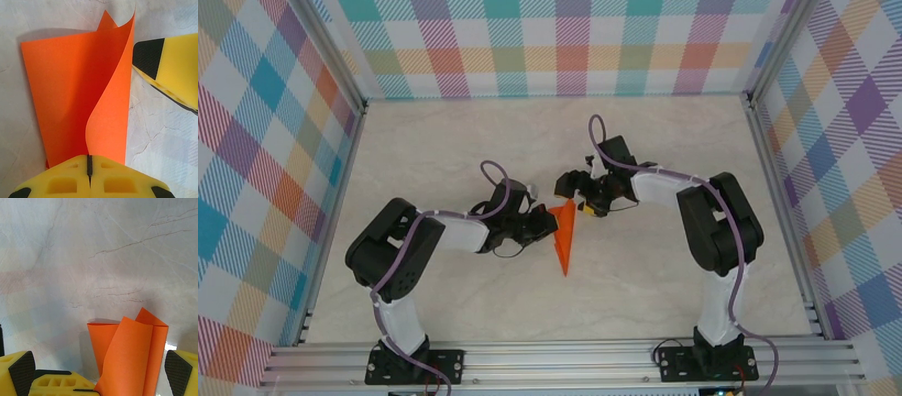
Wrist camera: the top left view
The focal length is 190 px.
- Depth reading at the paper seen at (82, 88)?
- It's about 99 mm away.
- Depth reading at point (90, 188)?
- It's about 63 mm away.
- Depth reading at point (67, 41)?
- It's about 91 mm away.
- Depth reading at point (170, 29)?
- It's about 199 mm away.
